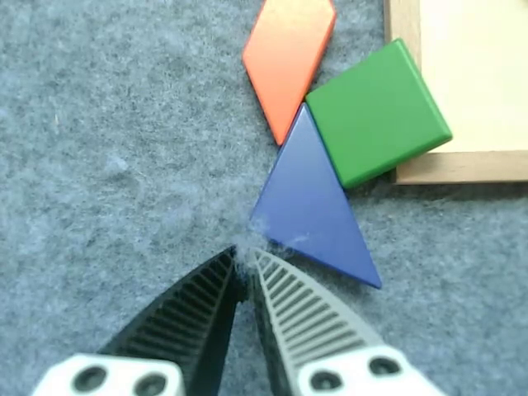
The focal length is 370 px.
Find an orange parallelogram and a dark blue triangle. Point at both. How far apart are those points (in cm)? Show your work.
Orange parallelogram: at (288, 56), depth ≈ 12.6 cm
Dark blue triangle: at (313, 207), depth ≈ 12.0 cm
Difference in the image plane ≈ 5.1 cm
Depth difference = 12.6 − 12.0 = 0.6 cm
Straight-line distance = √(difference in the image plane² + depth difference²) = √(5.1² + 0.6²) = 5.1 cm
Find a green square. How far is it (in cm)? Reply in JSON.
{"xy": [378, 114], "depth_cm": 11.6}
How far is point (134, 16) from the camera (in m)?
0.14
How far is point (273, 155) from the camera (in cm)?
13.4
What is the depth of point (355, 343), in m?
0.08
